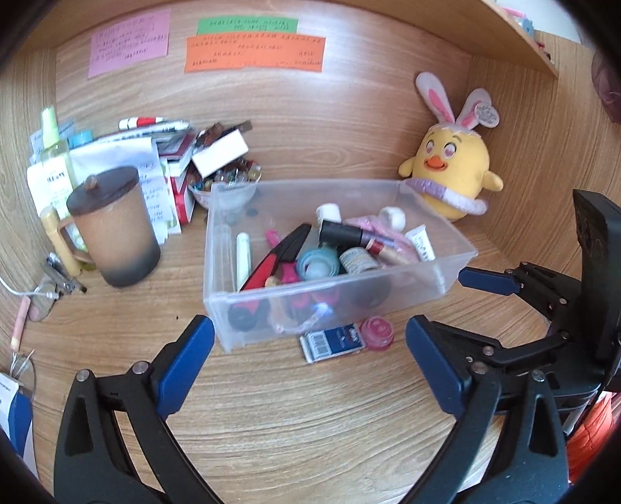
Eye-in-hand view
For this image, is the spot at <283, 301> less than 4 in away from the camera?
no
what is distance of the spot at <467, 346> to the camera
107 mm
